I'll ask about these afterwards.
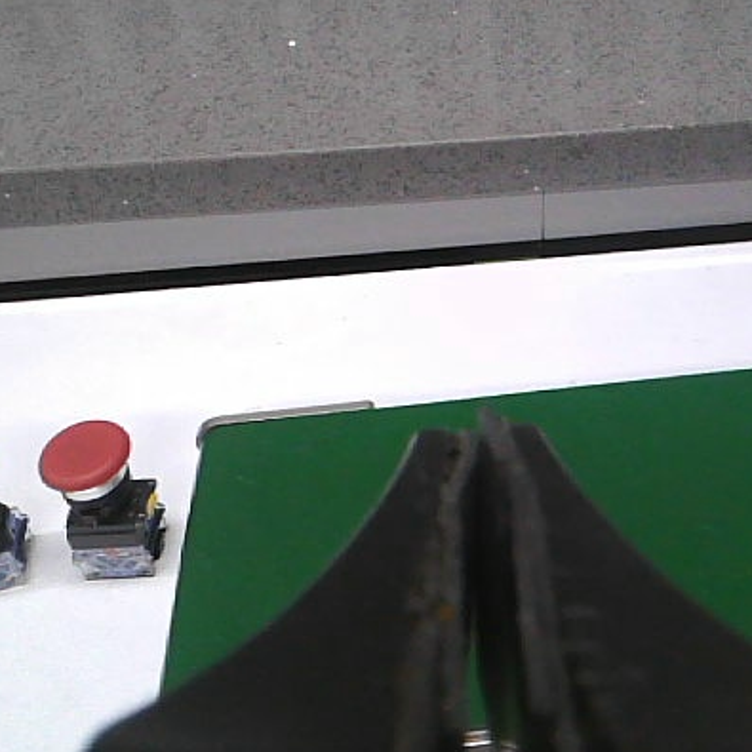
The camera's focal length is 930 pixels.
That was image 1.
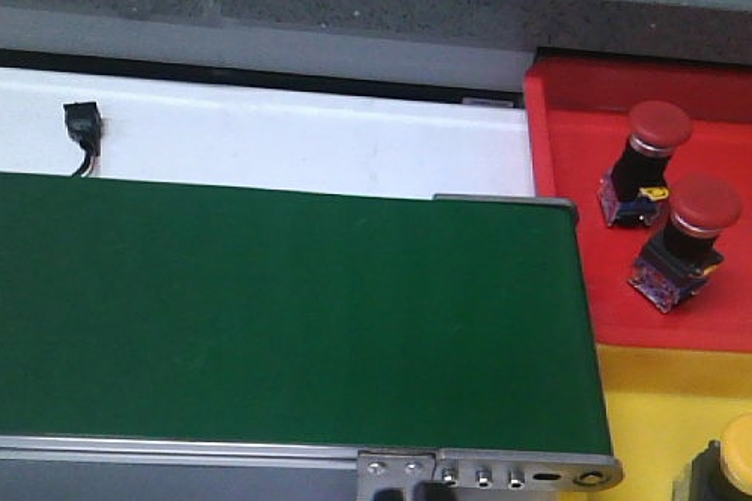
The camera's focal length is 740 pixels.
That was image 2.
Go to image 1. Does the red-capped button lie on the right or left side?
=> left
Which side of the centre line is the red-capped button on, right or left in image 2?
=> right
